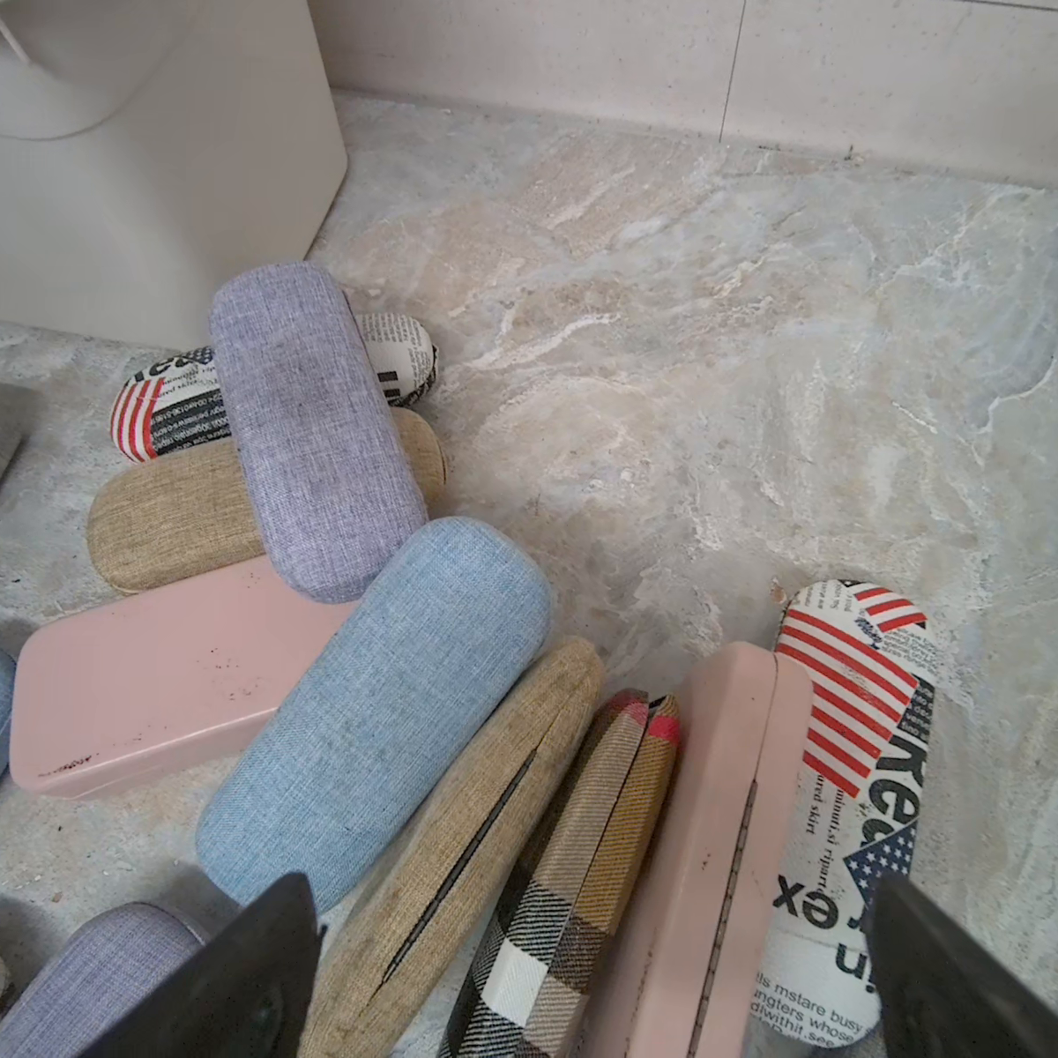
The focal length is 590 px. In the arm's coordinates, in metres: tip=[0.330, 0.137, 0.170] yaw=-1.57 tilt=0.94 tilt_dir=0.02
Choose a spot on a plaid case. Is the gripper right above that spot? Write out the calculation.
Plaid case: pixel (568, 871)
Where the gripper would land: (595, 895)
Offset right in the picture: about -0.008 m
Offset up in the picture: about 0.006 m
Picture right, in the arm's axes = (cos(yaw), sin(yaw)) = (cos(-1.57), sin(-1.57)) = (0.001, -1.000)
Picture up, in the arm's axes = (-sin(yaw), cos(yaw)) = (1.000, 0.001)
Move = offset right * picture right + offset up * picture up = -0.008 * (0.001, -1.000) + 0.006 * (1.000, 0.001) = (0.006, 0.008) m
New position = tip + move = (0.330, 0.137) + (0.006, 0.008) = (0.336, 0.145) m
Distance to move = sqrt(0.006^2 + 0.008^2) = 0.010 m
Lined up (within 0.02 m)? 0.010 < 0.02, so yes
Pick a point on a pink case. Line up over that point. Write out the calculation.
Pink case: pixel (716, 825)
Where the gripper would land: (595, 895)
Offset right in the picture: about 0.037 m
Offset up in the picture: about 0.018 m
Picture right, in the arm's axes = (cos(yaw), sin(yaw)) = (cos(-1.57), sin(-1.57)) = (0.001, -1.000)
Picture up, in the arm's axes = (-sin(yaw), cos(yaw)) = (1.000, 0.001)
Move = offset right * picture right + offset up * picture up = 0.037 * (0.001, -1.000) + 0.018 * (1.000, 0.001) = (0.018, -0.037) m
New position = tip + move = (0.330, 0.137) + (0.018, -0.037) = (0.348, 0.100) m
Distance to move = sqrt(0.018^2 + (-0.037)^2) = 0.041 m
Lined up before the move (within 0.02 m)? 0.041 >= 0.02, so no
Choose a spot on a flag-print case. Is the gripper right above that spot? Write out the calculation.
Flag-print case: pixel (853, 733)
Where the gripper would land: (595, 895)
Offset right in the picture: about 0.097 m
Offset up in the picture: about 0.051 m
Picture right, in the arm's axes = (cos(yaw), sin(yaw)) = (cos(-1.57), sin(-1.57)) = (0.001, -1.000)
Picture up, in the arm's axes = (-sin(yaw), cos(yaw)) = (1.000, 0.001)
Move = offset right * picture right + offset up * picture up = 0.097 * (0.001, -1.000) + 0.051 * (1.000, 0.001) = (0.051, -0.097) m
New position = tip + move = (0.330, 0.137) + (0.051, -0.097) = (0.381, 0.040) m
Distance to move = sqrt(0.051^2 + (-0.097)^2) = 0.110 m
Lined up (within 0.02 m)? 0.110 >= 0.02, so no
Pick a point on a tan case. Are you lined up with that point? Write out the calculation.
Tan case: pixel (460, 825)
Where the gripper would land: (595, 895)
Offset right in the picture: about -0.043 m
Offset up in the picture: about 0.018 m
Picture right, in the arm's axes = (cos(yaw), sin(yaw)) = (cos(-1.57), sin(-1.57)) = (0.001, -1.000)
Picture up, in the arm's axes = (-sin(yaw), cos(yaw)) = (1.000, 0.001)
Move = offset right * picture right + offset up * picture up = -0.043 * (0.001, -1.000) + 0.018 * (1.000, 0.001) = (0.018, 0.043) m
New position = tip + move = (0.330, 0.137) + (0.018, 0.043) = (0.348, 0.180) m
Distance to move = sqrt(0.018^2 + 0.043^2) = 0.047 m
Lined up (within 0.02 m)? 0.047 >= 0.02, so no
